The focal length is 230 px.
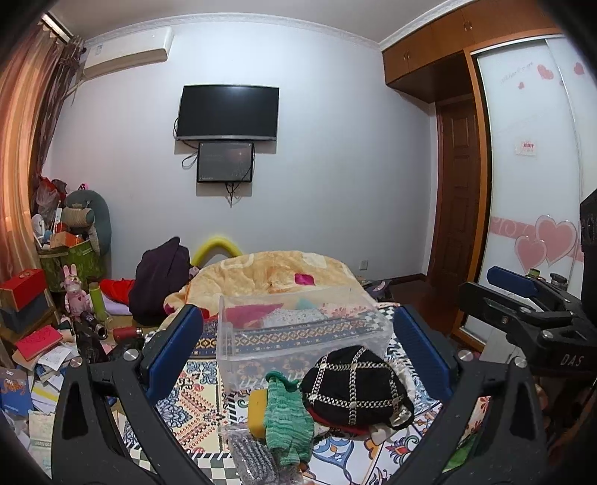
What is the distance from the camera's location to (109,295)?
2.705 feet

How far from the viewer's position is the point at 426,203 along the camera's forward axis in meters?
2.231

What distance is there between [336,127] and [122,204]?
182.8 cm

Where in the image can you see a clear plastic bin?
(299, 328)

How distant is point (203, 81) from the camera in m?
1.339

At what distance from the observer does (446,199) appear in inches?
79.89

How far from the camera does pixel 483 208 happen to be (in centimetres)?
106.8

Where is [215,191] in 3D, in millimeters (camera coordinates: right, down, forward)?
(-609, -361, 1577)

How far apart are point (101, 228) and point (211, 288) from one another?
46.56 inches

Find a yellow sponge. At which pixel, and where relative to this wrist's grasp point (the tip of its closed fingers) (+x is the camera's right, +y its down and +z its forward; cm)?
[258, 410], offset (-4.1, 13.8, 5.2)

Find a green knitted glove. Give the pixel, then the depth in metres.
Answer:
(287,414), 0.174 metres

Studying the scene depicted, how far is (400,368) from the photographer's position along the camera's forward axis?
1.001ft

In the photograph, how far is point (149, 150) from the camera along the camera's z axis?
134.0cm

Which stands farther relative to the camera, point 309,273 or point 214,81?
point 214,81

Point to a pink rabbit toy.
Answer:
(75, 291)

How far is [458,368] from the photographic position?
0.060 m

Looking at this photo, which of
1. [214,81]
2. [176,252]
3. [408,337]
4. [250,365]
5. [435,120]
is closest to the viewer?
[408,337]

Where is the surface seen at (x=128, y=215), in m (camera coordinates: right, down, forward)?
(-1.292, -0.193, 1.385)

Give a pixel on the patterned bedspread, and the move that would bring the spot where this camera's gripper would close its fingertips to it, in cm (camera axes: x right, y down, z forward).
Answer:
[194, 396], offset (-14.7, 18.3, 11.3)

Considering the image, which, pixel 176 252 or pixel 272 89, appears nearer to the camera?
pixel 176 252

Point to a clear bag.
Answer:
(250,455)

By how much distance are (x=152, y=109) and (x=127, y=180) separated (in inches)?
22.84

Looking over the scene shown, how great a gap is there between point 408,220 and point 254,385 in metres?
2.287
